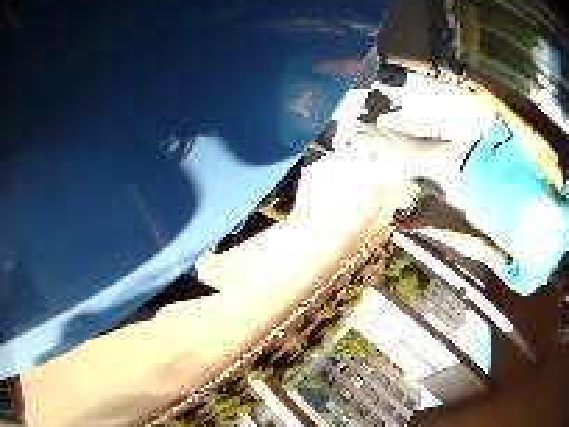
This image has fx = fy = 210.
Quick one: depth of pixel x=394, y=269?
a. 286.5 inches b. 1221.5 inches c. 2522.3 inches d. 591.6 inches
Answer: a
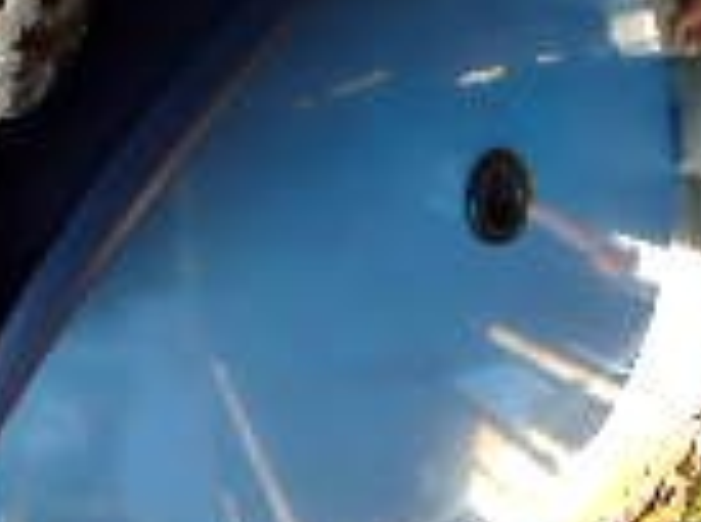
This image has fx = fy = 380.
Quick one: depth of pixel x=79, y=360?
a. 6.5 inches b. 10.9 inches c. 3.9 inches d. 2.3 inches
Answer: a
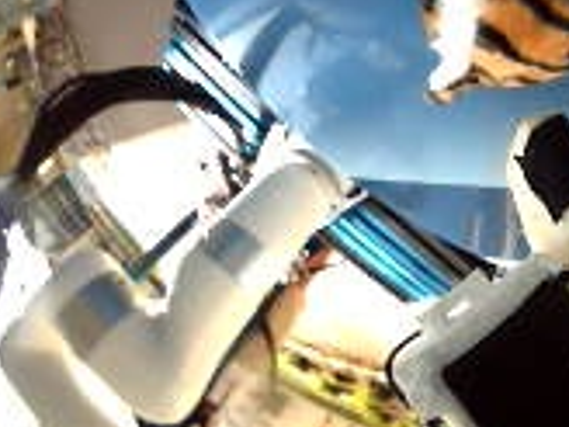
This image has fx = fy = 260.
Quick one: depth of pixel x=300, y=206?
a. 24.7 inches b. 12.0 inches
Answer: b
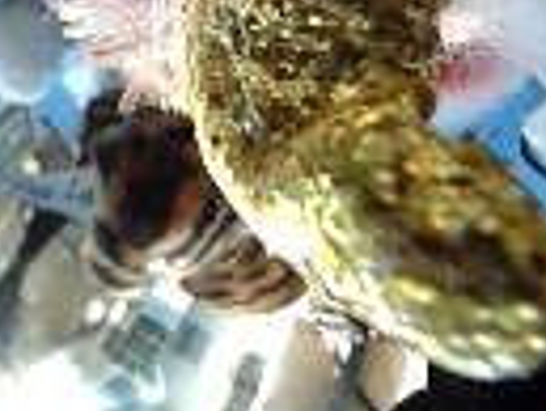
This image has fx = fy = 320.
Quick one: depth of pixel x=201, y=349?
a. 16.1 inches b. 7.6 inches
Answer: a
